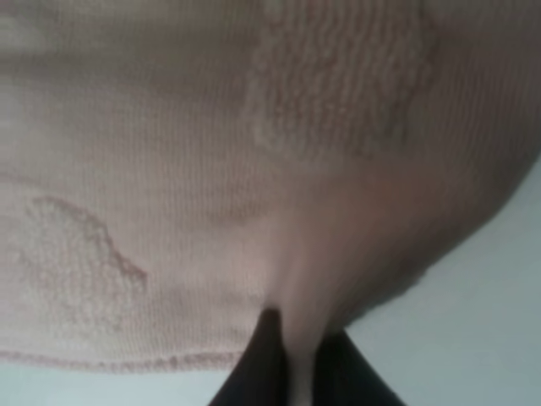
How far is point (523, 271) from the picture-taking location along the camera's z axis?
0.424 ft

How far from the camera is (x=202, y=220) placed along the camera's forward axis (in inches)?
4.63

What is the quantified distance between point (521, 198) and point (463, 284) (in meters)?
0.026

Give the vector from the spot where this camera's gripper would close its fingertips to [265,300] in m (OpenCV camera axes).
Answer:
(-0.006, -0.007, 0.000)

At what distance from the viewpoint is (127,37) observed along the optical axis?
10.4cm

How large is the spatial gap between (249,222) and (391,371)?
0.063m

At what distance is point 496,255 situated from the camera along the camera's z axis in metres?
0.127

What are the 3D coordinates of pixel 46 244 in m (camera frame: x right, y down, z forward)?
(-0.054, 0.009, 0.122)

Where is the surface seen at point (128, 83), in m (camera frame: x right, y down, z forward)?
(-0.030, -0.025, 0.106)

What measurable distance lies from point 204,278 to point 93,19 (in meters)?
0.062

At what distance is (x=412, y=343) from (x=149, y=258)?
7.4cm

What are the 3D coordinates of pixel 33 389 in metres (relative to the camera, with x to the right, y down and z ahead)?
(-0.070, 0.053, 0.150)

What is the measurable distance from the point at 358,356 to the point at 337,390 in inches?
0.45

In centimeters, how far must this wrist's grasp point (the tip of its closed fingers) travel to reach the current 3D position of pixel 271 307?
0.7

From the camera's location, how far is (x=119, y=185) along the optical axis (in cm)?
11.5

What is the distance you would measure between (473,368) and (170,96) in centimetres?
10.8

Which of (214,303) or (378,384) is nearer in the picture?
(378,384)

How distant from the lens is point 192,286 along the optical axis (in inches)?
4.96

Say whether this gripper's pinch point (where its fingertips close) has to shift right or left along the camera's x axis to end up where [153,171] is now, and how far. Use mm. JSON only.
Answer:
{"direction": "left", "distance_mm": 30}

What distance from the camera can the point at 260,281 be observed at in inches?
4.83

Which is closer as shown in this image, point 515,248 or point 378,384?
point 378,384

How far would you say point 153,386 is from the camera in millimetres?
148

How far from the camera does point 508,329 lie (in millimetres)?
137
